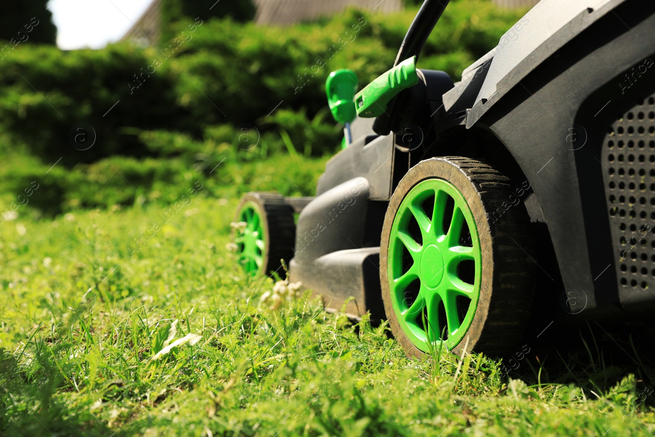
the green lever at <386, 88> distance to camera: 718 mm
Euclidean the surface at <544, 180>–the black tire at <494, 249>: 75 mm
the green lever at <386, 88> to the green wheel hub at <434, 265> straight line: 196 mm
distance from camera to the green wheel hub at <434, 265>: 678 mm
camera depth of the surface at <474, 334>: 623 mm
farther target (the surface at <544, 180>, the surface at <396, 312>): the surface at <396, 312>
